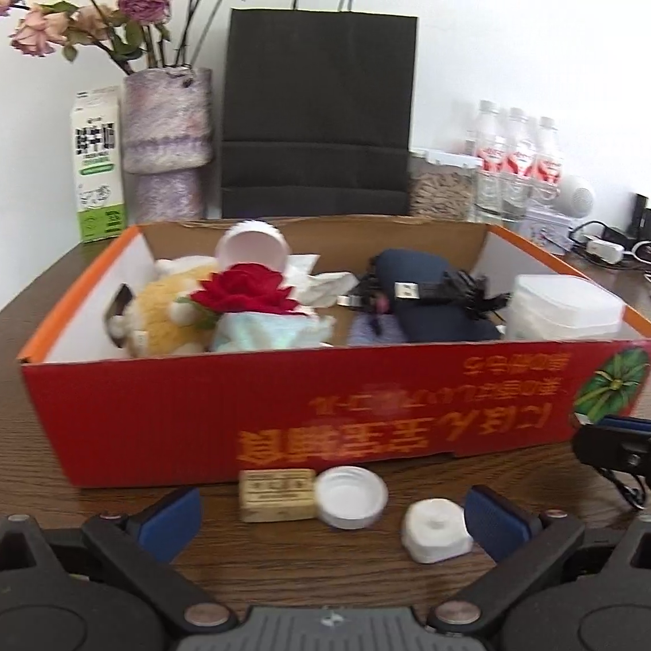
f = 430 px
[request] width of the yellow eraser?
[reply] About 3.1 cm, judging by the image.
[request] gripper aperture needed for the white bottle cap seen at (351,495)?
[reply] It measures about 3.0 cm.
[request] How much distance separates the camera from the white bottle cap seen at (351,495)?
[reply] It's about 17.7 cm away.
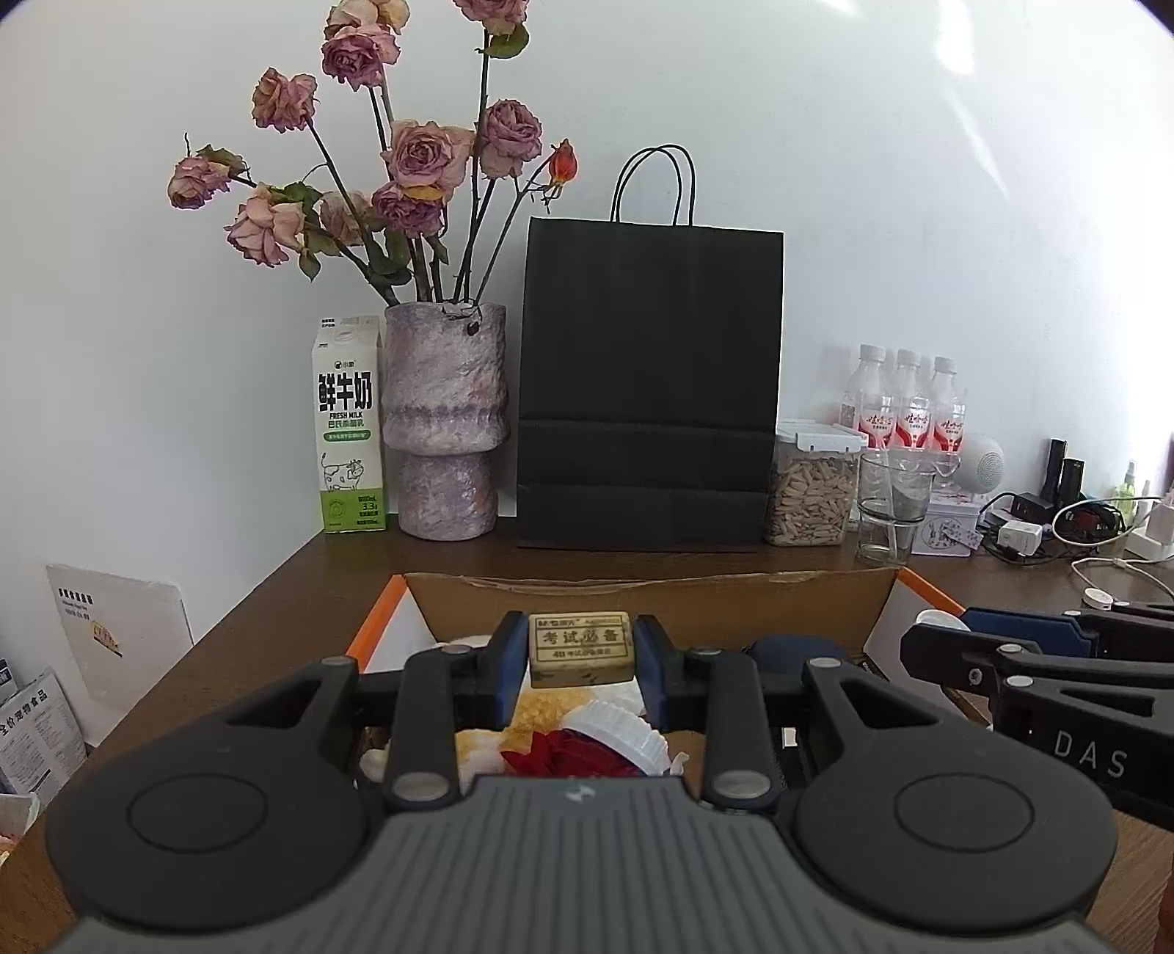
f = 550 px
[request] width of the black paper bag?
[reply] About 24.7 cm, judging by the image.
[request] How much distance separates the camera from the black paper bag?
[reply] It's about 50.1 cm away.
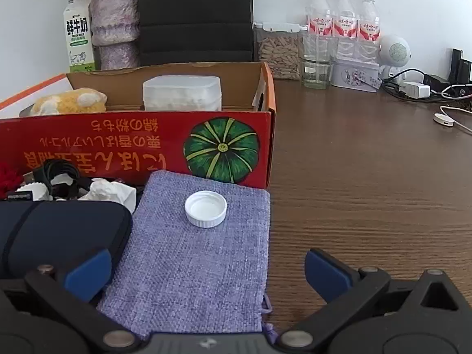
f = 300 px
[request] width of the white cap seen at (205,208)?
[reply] About 2.9 cm, judging by the image.
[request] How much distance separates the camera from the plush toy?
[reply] It's about 35.0 cm away.
